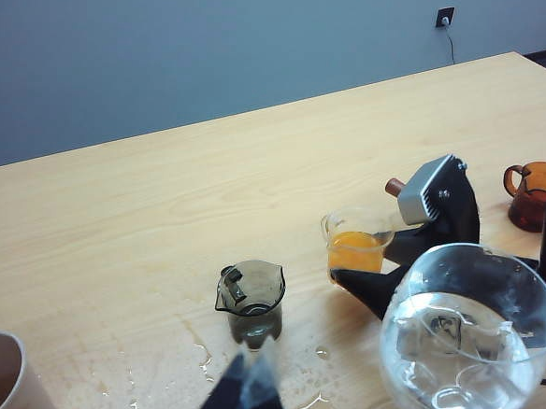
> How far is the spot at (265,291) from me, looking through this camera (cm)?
40.3
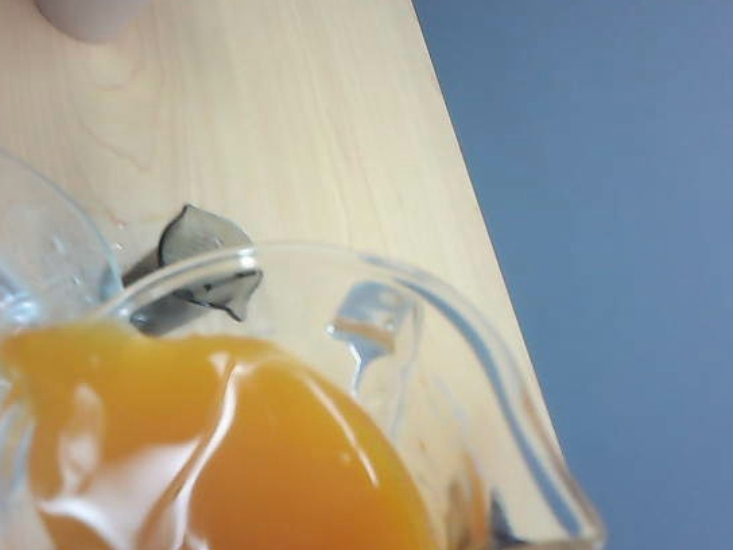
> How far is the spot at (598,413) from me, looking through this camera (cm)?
55.6
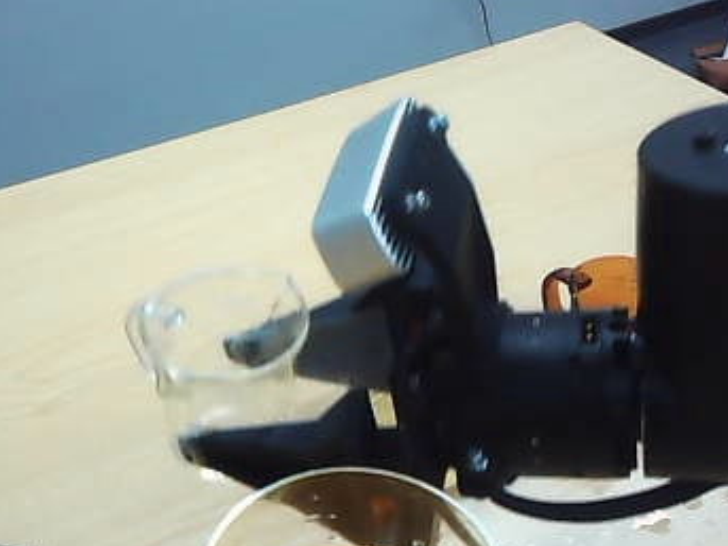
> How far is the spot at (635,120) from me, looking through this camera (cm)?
78.3
